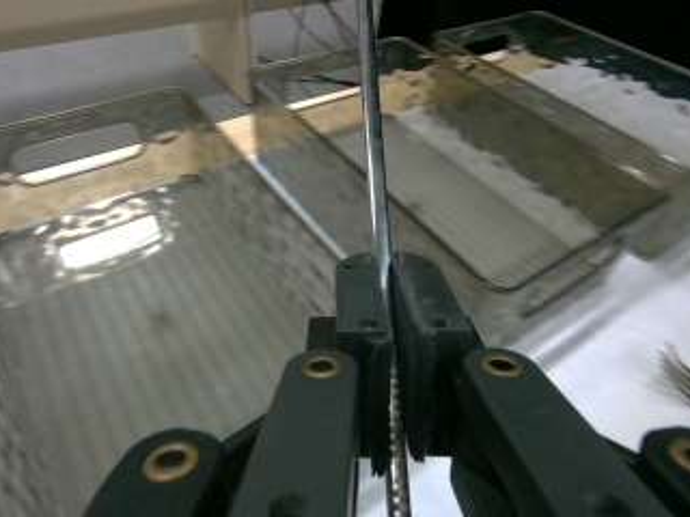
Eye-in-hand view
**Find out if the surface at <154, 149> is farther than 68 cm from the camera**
No

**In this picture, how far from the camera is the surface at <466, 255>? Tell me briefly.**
I'd estimate 33.4 cm.

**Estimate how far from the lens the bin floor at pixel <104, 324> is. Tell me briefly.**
The camera is 27.3 cm from the bin floor at pixel <104, 324>.

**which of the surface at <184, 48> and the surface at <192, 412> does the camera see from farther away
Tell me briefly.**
The surface at <184, 48> is more distant.

